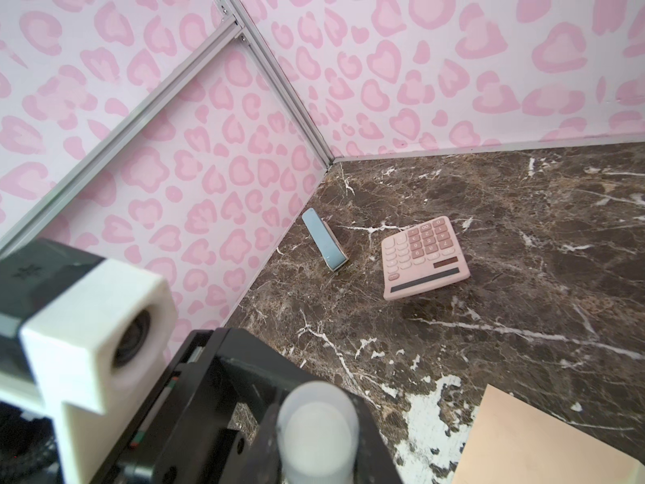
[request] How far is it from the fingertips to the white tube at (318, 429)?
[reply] ~1.4 centimeters
